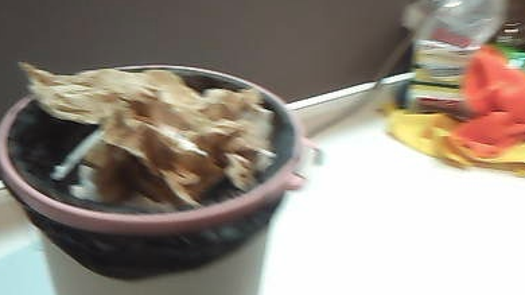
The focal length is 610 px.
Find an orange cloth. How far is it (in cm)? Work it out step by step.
Position in the image: (514, 113)
Edges: (499, 154), (519, 70)
Size in the image = sqrt((519 - 499)**2 + (154 - 70)**2) = 86 px
Actual size ~ 14.4 cm
Distance = focal length * actual size / size in the image = 610 * 14.4 / 86 = 102.1 cm
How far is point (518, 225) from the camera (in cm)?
85.6
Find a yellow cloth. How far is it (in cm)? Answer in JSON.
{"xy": [424, 134], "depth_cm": 102.6}
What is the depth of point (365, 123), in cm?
108.0
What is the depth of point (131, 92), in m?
0.553
